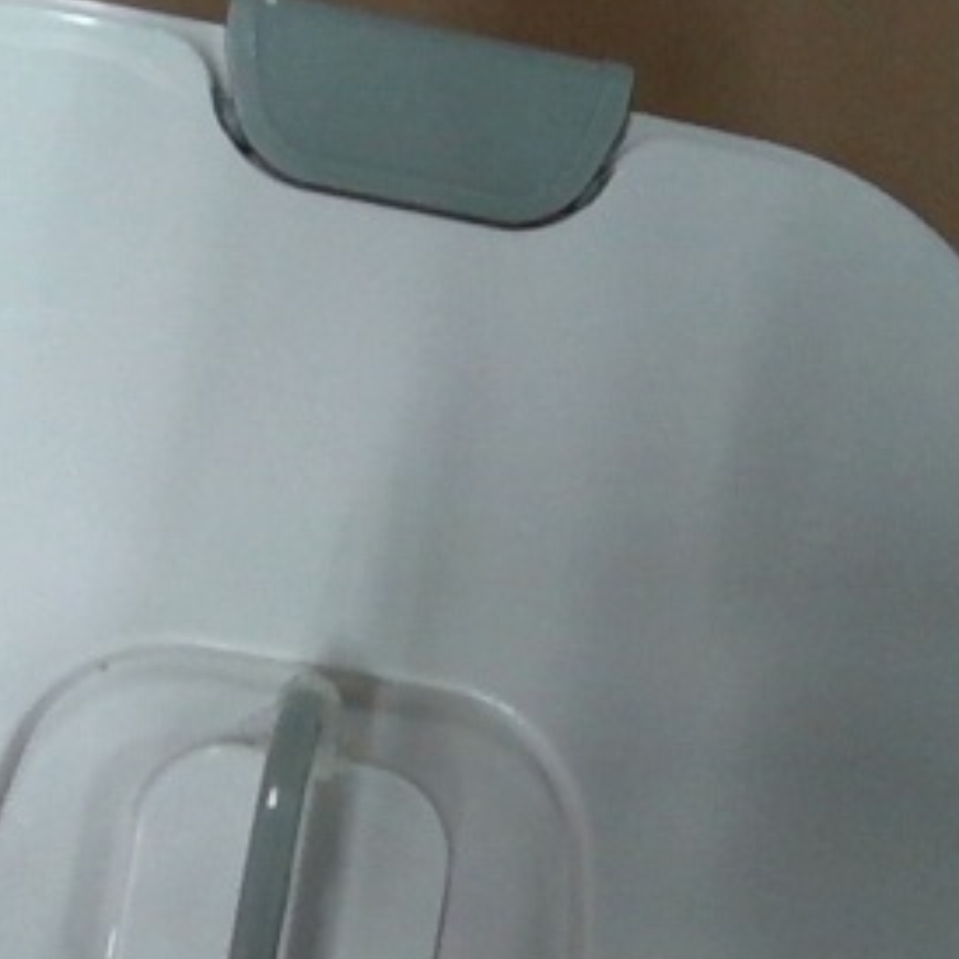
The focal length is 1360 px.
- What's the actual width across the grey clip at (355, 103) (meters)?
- 0.036 meters
